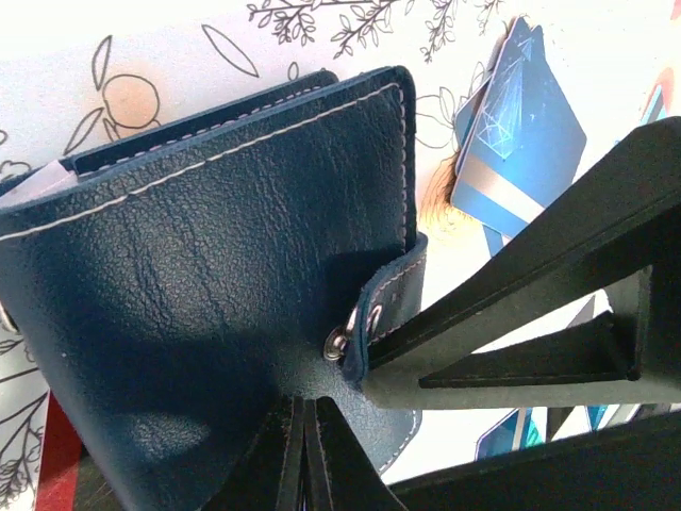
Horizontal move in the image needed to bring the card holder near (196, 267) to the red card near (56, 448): left.
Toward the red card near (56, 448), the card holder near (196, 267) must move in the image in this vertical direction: down.
